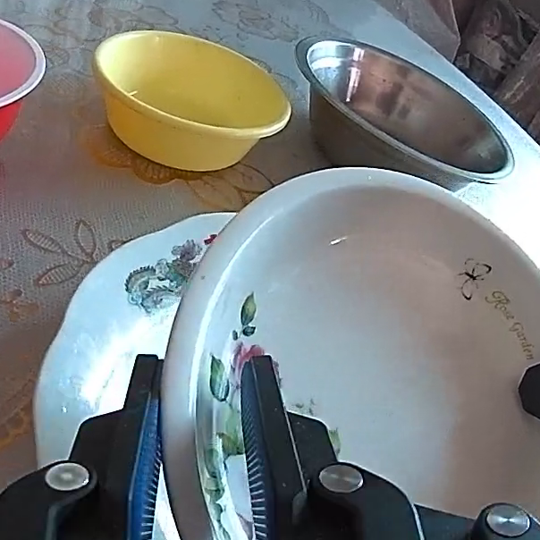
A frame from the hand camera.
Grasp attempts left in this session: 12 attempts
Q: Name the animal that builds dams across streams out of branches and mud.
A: The beaver
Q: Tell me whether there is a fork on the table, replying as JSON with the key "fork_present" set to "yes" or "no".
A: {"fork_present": "no"}
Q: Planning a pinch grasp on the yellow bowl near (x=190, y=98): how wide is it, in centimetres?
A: 10.1
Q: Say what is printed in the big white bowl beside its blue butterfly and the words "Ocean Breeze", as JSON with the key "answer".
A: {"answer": "The words in the white bowl are not \"Ocean Breeze\"; they read \"Rose Garden\", and the butterfly is a dark outline rather than blue."}
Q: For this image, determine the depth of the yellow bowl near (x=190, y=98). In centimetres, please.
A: 35.0
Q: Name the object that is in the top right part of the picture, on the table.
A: A shiny metal bowl
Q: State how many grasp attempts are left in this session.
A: There are 12 grasp attempts left in this session.
